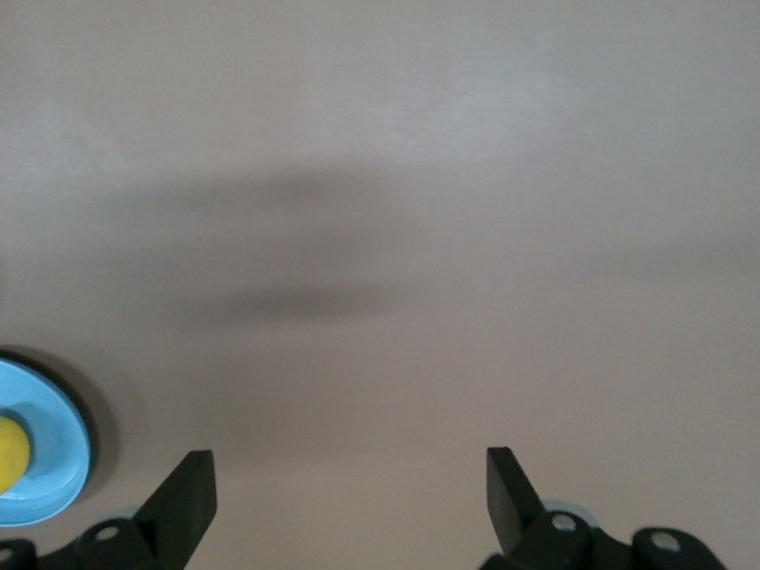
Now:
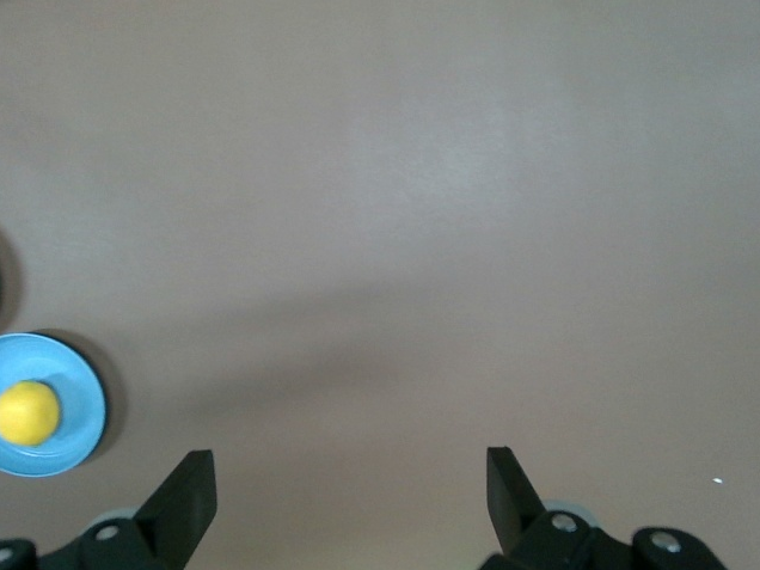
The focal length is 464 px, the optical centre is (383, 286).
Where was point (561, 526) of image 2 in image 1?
on the gripper
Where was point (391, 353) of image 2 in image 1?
[465, 416]
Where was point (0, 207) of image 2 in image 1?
out of view
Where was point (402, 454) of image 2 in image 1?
[459, 529]
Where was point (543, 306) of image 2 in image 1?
[670, 379]
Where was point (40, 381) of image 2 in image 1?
[1, 414]
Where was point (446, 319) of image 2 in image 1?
[543, 384]
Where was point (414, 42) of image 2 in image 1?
out of view
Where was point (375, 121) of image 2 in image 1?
[493, 108]
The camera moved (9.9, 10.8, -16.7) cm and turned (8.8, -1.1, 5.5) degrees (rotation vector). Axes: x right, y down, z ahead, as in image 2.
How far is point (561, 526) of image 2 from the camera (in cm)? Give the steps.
In image 1: it moves with the camera, so can't triangulate
Depth by eye ~ 10.3 cm
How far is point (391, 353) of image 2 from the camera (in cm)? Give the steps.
In image 1: (465, 416)
Lens distortion: small
With the camera's turn undone = (465, 416) rotated by (-8.8, 1.1, -5.5) degrees = (496, 488)
Disparity in y = 488 - 353 = 135 px
Pixels from centre = 488 - 286 = 202 px
Depth = (focal length * move down - pixels from centre * move ahead) / disparity = (464 * 10.8 - 202 * (-16.7)) / 135 = (5011.2 - (-3373.4)) / 135 = 8384.6 / 135 = 62.1 cm
